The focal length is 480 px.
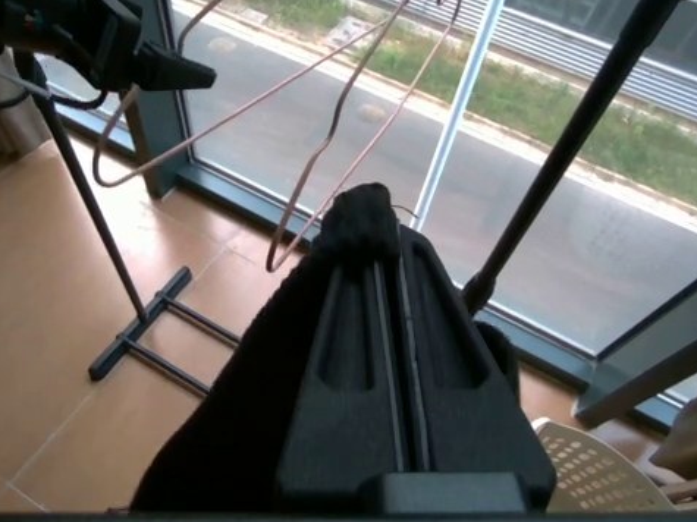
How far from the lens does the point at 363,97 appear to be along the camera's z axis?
3.874ft

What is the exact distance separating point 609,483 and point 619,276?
510 millimetres

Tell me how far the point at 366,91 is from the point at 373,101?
31 millimetres

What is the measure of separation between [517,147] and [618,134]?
0.207 m

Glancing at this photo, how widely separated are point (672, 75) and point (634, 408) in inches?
33.34

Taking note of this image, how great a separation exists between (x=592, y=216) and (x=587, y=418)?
1.811ft

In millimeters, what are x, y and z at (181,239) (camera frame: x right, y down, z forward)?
(-488, -63, 1379)

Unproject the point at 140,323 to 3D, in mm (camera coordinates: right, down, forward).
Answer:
(-535, 160, 1211)

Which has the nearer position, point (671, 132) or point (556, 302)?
point (671, 132)

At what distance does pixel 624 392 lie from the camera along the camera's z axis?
114.2cm

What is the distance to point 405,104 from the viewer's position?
1140 mm

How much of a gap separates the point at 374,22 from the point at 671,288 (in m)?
0.965

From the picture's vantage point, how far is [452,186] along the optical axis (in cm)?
126.0

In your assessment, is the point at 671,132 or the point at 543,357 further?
the point at 543,357

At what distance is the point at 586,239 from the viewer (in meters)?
1.188

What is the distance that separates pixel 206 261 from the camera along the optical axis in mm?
1351

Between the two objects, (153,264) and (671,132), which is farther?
(153,264)

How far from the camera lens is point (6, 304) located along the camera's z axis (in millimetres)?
1204

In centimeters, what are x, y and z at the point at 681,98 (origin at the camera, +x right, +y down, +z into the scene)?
(61.7, -30.0, 86.4)

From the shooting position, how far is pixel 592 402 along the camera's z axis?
1.236 meters

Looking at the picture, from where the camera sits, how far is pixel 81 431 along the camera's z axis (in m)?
1.069
